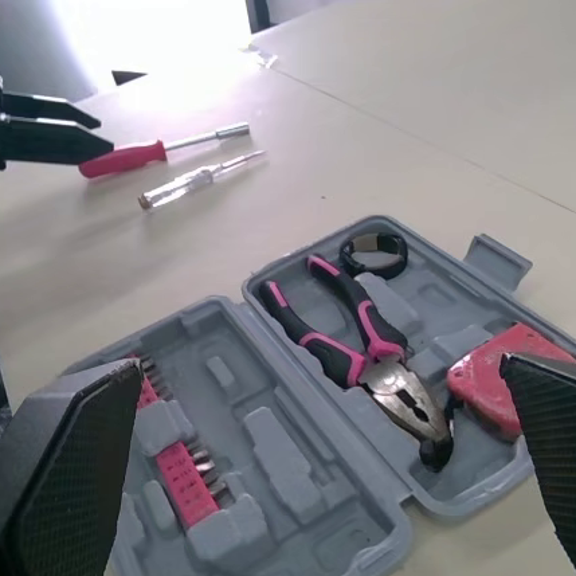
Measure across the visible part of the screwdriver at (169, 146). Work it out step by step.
Actual size ≈ 17.5 cm
Endpoints: (81, 172), (247, 124)
Size in the image = √((247 - 81)² + (172 - 124)²) = 173 px
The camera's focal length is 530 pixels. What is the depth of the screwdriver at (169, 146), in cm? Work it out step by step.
Distance = focal length × actual size / size in the image = 530 × 17.5 / 173 = 53.6 cm
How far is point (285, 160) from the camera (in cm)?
50.3
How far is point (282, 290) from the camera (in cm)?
35.6
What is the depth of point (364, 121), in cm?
53.5
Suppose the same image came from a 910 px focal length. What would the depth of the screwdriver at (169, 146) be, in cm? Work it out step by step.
Distance = focal length × actual size / size in the image = 910 × 17.5 / 173 = 92.1 cm
